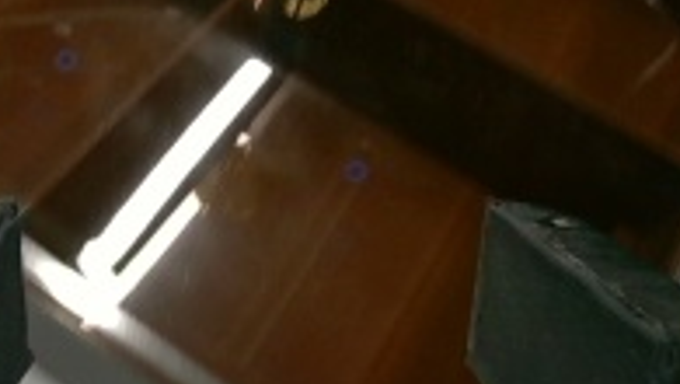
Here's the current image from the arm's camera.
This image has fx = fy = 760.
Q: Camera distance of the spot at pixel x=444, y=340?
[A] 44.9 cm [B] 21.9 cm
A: B
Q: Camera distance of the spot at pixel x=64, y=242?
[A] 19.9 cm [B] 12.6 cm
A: A
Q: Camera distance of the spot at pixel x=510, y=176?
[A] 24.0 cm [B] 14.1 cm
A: A
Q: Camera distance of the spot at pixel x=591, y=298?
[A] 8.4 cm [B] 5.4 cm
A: A
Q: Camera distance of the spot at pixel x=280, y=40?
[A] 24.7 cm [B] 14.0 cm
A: A
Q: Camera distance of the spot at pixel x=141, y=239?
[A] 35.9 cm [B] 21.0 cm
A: B
